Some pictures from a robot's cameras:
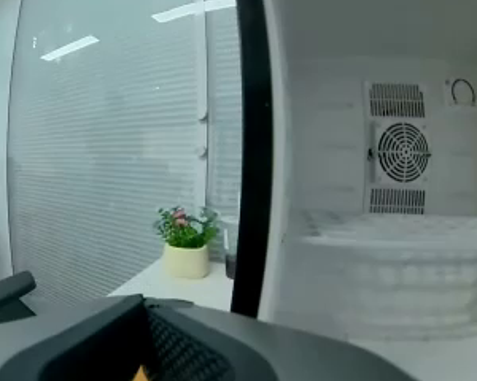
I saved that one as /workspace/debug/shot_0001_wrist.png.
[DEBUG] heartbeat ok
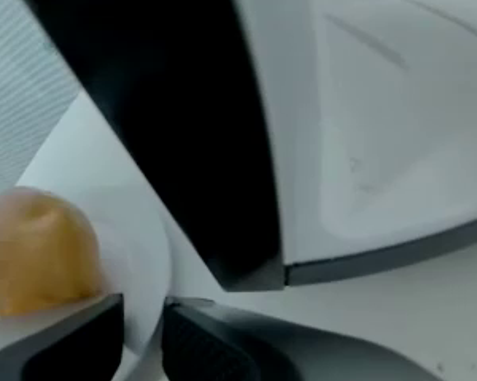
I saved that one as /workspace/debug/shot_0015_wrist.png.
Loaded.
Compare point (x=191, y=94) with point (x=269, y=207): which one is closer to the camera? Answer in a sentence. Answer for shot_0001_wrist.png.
Between point (x=191, y=94) and point (x=269, y=207), the one closer to the camera is point (x=269, y=207).
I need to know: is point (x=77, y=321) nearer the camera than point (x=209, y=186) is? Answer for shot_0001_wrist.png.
yes
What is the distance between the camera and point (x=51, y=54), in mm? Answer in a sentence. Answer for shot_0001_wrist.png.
The scene depth at point (x=51, y=54) is 751 mm.
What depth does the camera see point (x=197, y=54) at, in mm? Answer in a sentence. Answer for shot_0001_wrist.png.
Point (x=197, y=54) sits 666 mm from the camera.
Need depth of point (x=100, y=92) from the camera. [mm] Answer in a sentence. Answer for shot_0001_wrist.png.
Relative to the camera, point (x=100, y=92) sits at a depth of 731 mm.
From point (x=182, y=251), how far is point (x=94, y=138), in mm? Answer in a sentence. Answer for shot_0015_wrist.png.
The actual distance between point (x=182, y=251) and point (x=94, y=138) is close to 197 mm.
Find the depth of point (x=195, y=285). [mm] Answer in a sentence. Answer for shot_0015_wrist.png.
In camera coordinates, point (x=195, y=285) has a depth of 110 mm.
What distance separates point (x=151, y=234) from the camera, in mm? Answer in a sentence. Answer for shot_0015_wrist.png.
Point (x=151, y=234) has a depth from the camera of 132 mm.
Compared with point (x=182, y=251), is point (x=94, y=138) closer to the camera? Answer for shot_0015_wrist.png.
no
